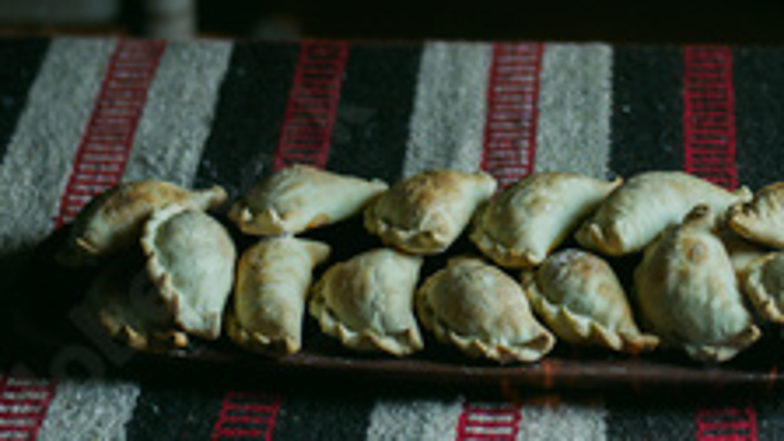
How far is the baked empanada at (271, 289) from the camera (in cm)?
113.7
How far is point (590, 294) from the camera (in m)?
1.12
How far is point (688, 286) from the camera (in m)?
1.11
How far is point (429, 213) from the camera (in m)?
1.20
